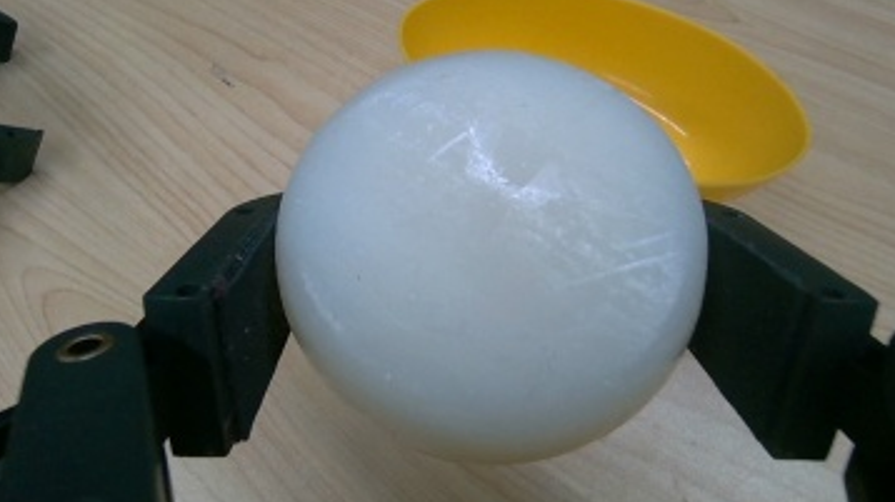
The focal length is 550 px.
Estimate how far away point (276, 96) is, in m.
0.241
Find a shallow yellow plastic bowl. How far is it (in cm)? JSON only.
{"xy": [723, 106], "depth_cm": 17.5}
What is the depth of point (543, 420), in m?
0.068
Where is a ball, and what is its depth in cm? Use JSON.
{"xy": [491, 231], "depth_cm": 7.1}
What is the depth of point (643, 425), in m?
0.162
